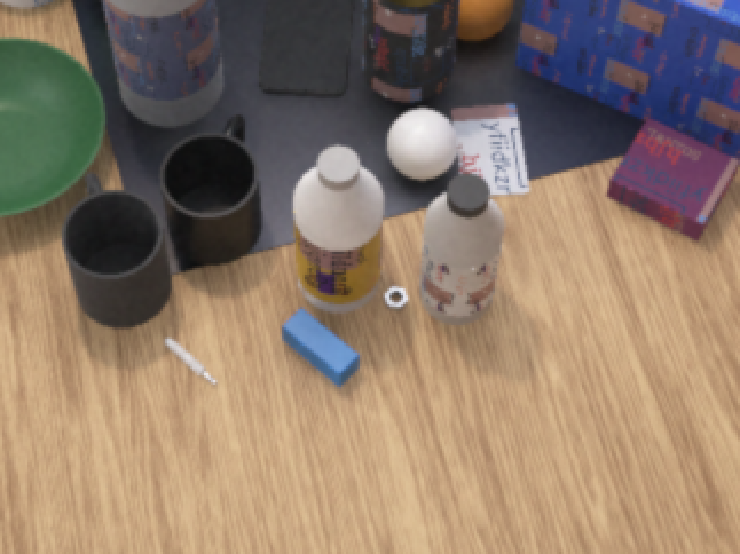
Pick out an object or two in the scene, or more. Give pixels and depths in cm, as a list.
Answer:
- bottle (337, 232): 126.6 cm

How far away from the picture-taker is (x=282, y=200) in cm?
141.9

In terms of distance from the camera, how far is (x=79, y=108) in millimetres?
1437

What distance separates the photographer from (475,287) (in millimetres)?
1318

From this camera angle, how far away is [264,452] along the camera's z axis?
4.329ft

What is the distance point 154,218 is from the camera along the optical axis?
1323 mm

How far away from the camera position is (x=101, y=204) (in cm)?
133.4

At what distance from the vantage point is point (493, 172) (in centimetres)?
143.3

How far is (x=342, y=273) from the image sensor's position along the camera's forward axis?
131.6 centimetres
